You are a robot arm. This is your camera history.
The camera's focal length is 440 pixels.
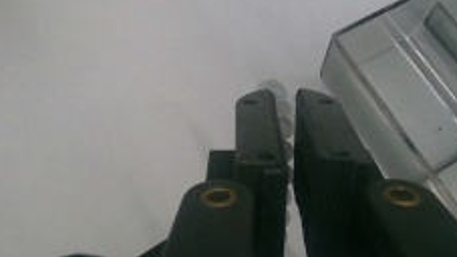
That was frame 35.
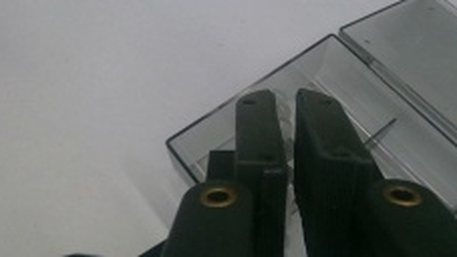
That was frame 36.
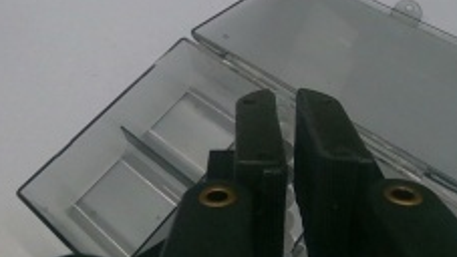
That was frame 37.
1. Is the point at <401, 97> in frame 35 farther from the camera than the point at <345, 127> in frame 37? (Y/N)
Y
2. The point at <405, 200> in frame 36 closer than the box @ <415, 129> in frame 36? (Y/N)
Y
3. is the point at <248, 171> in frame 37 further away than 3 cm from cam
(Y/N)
Y
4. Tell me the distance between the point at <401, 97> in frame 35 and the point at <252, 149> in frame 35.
14 cm
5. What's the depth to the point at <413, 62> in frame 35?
21 cm
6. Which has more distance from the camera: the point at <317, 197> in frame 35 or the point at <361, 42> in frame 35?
The point at <361, 42> in frame 35
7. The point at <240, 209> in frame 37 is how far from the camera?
7 cm
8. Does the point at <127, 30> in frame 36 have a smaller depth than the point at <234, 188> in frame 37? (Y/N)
N
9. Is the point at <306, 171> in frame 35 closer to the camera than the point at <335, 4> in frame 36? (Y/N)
Y
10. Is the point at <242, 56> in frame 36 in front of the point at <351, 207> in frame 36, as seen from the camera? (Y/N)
N
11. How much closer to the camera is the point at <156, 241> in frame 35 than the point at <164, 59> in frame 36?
12 cm
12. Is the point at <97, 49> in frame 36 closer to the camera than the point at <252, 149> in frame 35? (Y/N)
N
